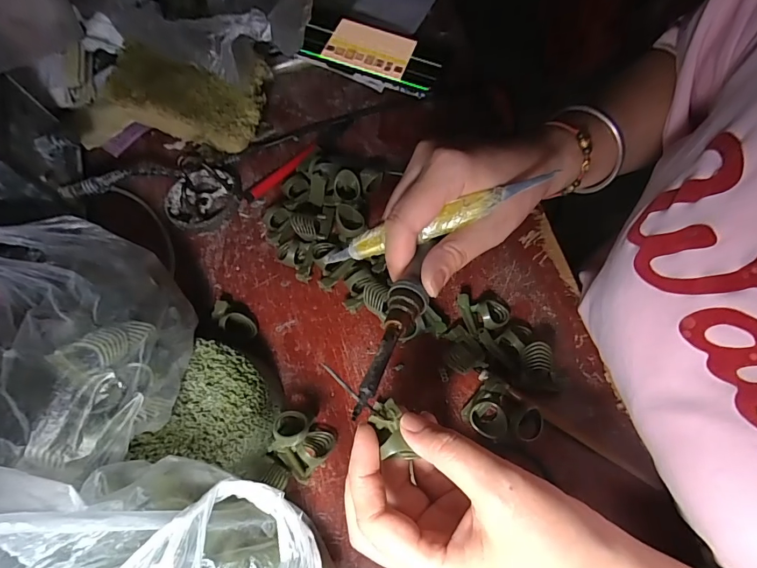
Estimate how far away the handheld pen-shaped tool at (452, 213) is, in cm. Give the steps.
Opposite edges: (324, 258), (547, 181)
Physical span parallel to the image plane ≈ 14.3 cm
Apparent span = √((547 - 324)² + (258 - 181)²) = 236 px
Focal length ≈ 420 px
Distance from the camera = focal length × physical span / apparent span = 420 × 14.3 / 236 = 25.4 cm
